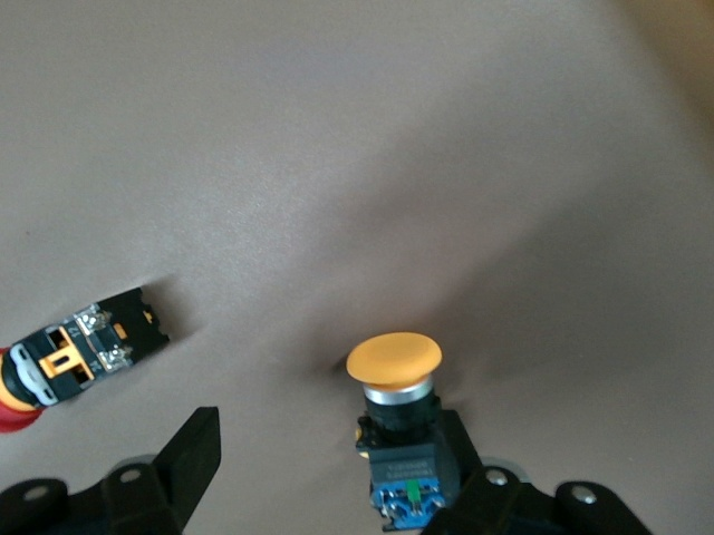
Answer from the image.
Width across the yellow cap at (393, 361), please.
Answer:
About 1.5 inches
